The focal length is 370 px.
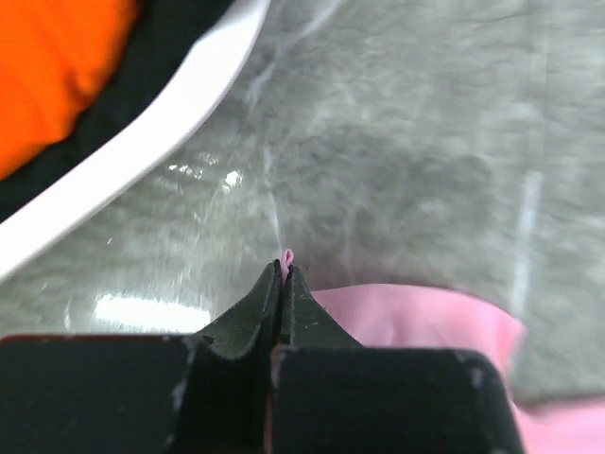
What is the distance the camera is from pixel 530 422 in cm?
19.5

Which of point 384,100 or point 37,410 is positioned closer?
point 37,410

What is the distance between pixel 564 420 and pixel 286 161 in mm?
204

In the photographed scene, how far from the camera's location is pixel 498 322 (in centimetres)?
18.6

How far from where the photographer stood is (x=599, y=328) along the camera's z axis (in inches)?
7.65

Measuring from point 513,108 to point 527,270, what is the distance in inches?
3.17

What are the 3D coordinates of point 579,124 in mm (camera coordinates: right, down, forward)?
(136, -51, 179)

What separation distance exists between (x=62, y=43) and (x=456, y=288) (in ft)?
0.596

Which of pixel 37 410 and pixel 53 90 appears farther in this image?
pixel 53 90

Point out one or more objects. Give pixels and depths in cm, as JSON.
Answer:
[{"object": "orange t-shirt", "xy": [48, 66], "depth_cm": 9.6}, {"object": "pink t-shirt", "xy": [416, 317], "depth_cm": 18.2}, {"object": "basket", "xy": [160, 132], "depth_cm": 8.0}]

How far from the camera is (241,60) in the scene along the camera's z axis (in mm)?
81

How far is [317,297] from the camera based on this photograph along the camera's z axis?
0.583 feet

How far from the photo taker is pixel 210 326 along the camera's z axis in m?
0.086

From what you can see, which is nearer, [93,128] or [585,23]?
[93,128]

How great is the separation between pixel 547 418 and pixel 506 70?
18.3cm

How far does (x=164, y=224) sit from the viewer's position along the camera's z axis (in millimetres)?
168

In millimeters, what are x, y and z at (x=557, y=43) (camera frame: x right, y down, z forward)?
(121, -88, 173)

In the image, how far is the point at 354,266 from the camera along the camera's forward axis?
0.179 metres
